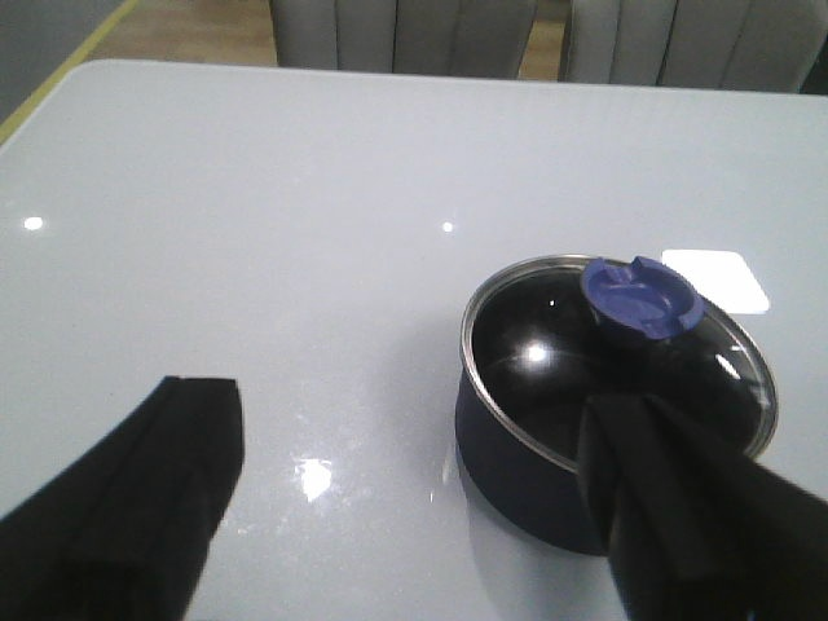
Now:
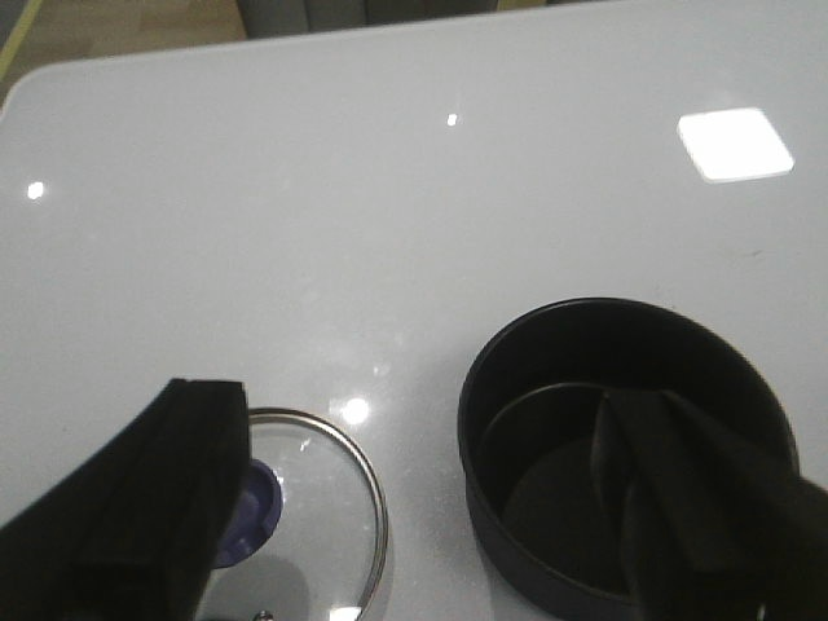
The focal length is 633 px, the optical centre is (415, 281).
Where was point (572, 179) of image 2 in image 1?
[574, 202]
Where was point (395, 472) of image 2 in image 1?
[388, 408]
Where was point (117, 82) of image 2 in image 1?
[168, 80]
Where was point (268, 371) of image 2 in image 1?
[277, 315]
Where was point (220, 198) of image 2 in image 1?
[250, 177]
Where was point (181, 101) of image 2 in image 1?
[225, 101]
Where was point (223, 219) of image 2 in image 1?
[250, 193]
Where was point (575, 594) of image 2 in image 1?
[557, 480]
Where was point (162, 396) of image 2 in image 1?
on the gripper
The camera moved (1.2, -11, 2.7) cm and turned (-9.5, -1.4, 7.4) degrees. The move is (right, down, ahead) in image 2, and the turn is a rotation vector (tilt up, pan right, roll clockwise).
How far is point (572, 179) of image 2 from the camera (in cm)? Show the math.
Match in image 1: (574, 202)
Lens distortion: small
Without the rotation = (574, 202) rotated by (9.5, 1.4, -7.4) degrees = (578, 69)
Shift in y = 69 - 179 = -110 px
Pixels from centre = 69 - 281 = -212 px
Depth = (focal length * move down - pixels from centre * move ahead) / shift = (633 * (-11) - (-212) * 2.7) / (-110) = (-6963 - (-572.4)) / (-110) = -6390.6 / (-110) = 58.1 cm
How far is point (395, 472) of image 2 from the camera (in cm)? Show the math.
Match in image 1: (388, 408)
Lens distortion: small
Without the rotation = (388, 408) rotated by (9.5, 1.4, -7.4) degrees = (413, 303)
Shift in y = 303 - 472 = -169 px
Pixels from centre = 303 - 281 = 22 px
Depth = (focal length * move down - pixels from centre * move ahead) / shift = (633 * (-11) - 22 * 2.7) / (-169) = (-6963 - 59.4) / (-169) = -7022.4 / (-169) = 41.6 cm
